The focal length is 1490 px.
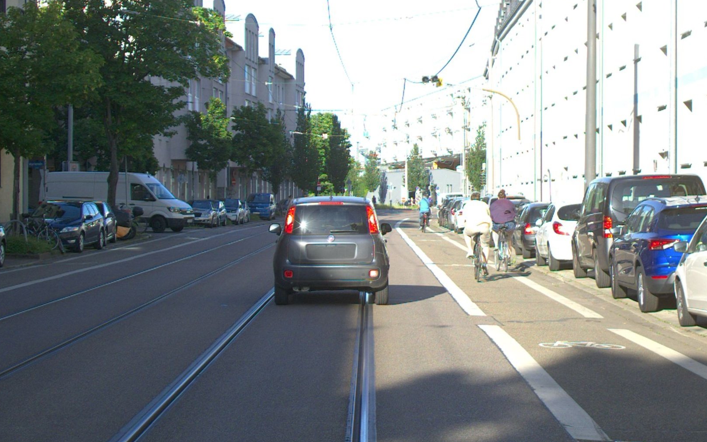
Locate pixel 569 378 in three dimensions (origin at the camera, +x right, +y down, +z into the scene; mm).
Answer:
(1806, 1308, 12511)

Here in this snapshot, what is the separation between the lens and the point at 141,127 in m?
55.6

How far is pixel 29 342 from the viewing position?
600 inches

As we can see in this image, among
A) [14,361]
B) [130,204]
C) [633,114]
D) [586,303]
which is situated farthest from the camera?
[130,204]

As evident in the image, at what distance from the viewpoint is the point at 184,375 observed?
12.5m

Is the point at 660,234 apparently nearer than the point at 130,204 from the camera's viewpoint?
Yes

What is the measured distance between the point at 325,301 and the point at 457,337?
5444mm

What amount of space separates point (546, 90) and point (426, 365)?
56409 millimetres

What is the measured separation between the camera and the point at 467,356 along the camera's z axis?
14.1 metres

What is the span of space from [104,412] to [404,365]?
11.5 ft

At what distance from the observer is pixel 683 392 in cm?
1175

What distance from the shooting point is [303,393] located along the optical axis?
11385 mm

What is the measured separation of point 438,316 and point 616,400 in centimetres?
763

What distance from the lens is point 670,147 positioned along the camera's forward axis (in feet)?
127

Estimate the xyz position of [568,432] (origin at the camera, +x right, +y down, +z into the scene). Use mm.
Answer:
(1404, 1369, 9727)

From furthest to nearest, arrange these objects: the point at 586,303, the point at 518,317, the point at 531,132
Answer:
the point at 531,132
the point at 586,303
the point at 518,317

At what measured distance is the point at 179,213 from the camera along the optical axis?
207 ft

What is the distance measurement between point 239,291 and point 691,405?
42.3 ft

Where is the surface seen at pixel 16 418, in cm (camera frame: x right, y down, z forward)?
(-229, 134, 1018)

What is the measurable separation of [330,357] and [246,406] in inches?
121

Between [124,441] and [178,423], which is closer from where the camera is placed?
[124,441]

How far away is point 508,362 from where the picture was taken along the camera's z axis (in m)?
13.7
